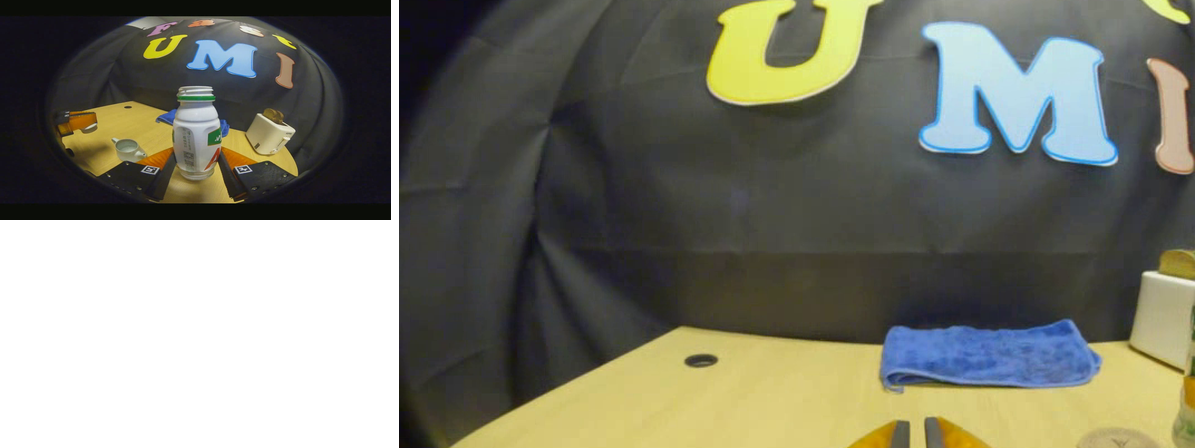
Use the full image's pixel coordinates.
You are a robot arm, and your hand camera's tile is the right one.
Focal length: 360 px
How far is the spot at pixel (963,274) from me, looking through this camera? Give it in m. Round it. 0.57 m
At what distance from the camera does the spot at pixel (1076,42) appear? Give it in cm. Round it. 51 cm
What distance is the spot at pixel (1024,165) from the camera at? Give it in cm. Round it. 54 cm
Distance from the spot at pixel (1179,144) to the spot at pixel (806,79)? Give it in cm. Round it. 82 cm
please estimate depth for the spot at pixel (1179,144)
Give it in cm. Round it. 42 cm
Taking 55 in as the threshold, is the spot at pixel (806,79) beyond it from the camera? no
